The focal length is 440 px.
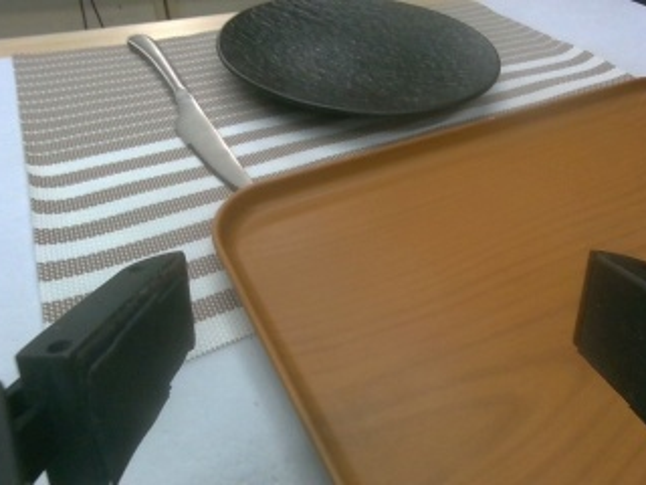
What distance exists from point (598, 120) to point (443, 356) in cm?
24.0

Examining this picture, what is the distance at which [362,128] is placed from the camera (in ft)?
0.929

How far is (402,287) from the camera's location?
19.2cm

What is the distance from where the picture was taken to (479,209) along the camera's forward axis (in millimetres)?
230

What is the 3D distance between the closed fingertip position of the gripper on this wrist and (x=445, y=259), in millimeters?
102

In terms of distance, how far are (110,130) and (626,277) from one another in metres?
0.277

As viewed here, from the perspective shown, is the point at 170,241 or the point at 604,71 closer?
the point at 170,241

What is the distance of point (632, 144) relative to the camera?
0.934 feet

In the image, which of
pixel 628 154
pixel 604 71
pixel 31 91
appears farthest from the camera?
pixel 604 71

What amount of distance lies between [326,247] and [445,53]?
0.227m

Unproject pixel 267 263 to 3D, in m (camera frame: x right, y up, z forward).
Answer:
(-0.025, -0.009, 0.198)

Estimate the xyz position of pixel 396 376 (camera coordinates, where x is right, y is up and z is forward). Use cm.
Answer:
(2.8, -5.0, 16.4)

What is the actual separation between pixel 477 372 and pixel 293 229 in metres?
0.104

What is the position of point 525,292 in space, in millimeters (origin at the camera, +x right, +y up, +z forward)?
(92, -22, 193)

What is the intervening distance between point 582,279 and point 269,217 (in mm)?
152

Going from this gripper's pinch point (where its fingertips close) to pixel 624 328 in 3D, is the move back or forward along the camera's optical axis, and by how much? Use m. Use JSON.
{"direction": "back", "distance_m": 0.034}

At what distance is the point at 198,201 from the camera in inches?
9.02

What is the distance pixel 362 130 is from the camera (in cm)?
28.2

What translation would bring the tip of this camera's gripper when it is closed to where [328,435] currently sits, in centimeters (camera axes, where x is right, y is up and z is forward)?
(-1.3, -5.8, 3.5)

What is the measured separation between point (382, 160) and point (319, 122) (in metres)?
0.063

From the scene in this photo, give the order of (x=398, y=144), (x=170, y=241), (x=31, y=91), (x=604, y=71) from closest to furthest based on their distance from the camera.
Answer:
(x=170, y=241) < (x=398, y=144) < (x=31, y=91) < (x=604, y=71)

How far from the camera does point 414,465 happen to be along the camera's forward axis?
5.63 inches

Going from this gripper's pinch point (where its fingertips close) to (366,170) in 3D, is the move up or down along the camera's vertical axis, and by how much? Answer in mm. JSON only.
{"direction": "up", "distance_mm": 47}

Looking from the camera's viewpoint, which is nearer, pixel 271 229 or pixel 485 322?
pixel 485 322

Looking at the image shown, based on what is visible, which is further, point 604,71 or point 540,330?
point 604,71

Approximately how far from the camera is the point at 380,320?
0.592ft

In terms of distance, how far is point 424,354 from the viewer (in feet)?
0.560
